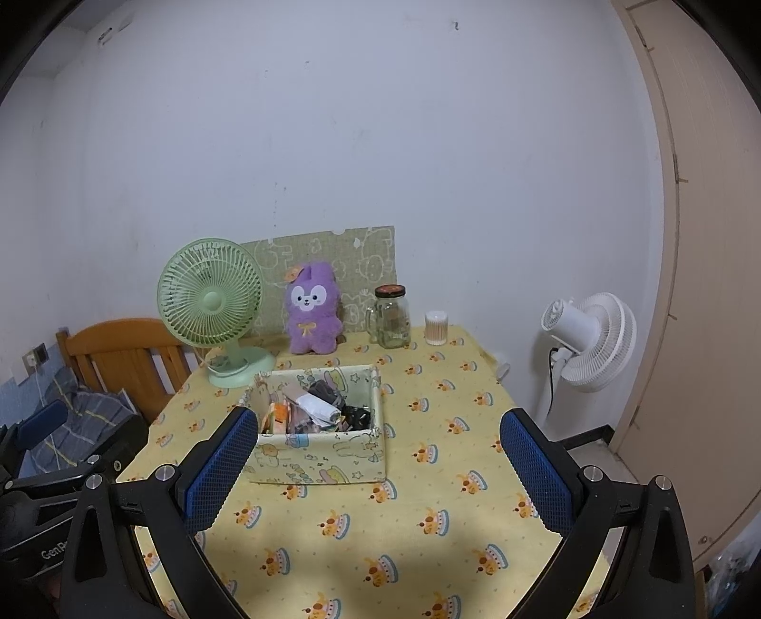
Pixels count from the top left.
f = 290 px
If you removed whichever of the white floor fan or the purple plush bunny is further right in the image, which would remain?
The purple plush bunny.
If the purple plush bunny stays put and the white floor fan is nudged so they touch, which way is the white floor fan nudged, right or left, as the camera sees it?
Left.
